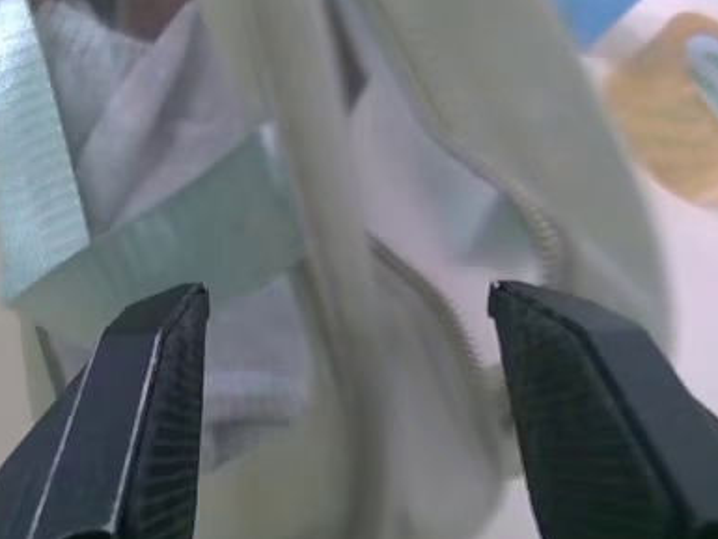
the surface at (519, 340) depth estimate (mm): 98
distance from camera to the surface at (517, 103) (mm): 137
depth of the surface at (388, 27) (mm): 133
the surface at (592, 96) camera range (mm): 144
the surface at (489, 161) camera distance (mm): 131
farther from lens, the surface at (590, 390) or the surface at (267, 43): surface at (267, 43)
